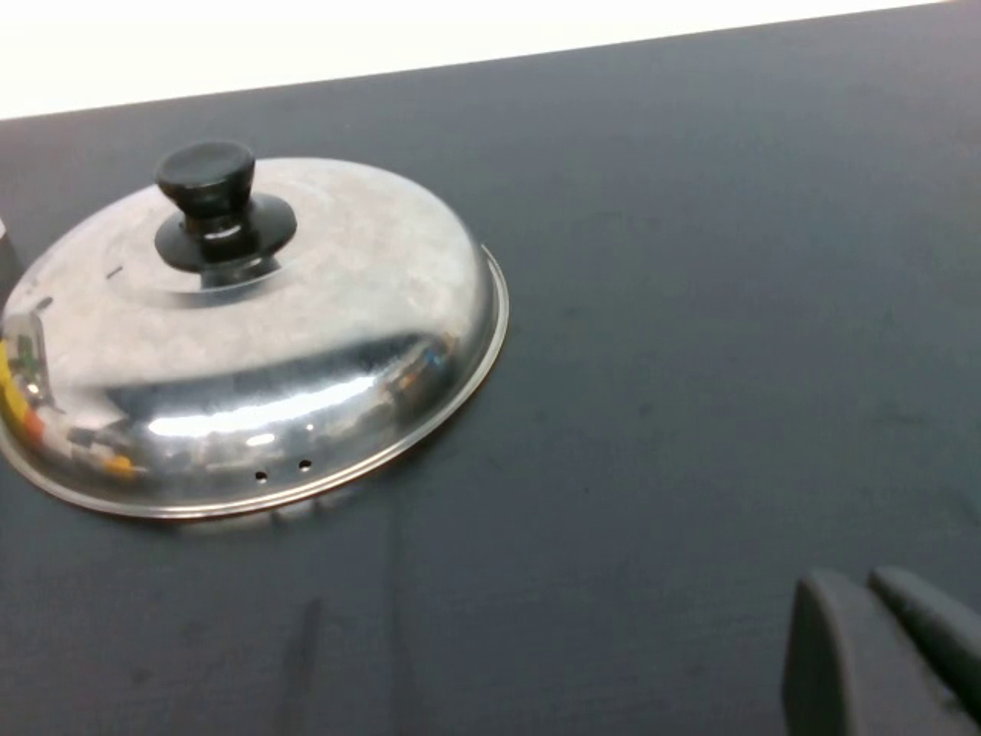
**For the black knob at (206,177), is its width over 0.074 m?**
nope

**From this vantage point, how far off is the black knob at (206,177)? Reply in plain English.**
The distance between the lens and the black knob at (206,177) is 0.327 m.

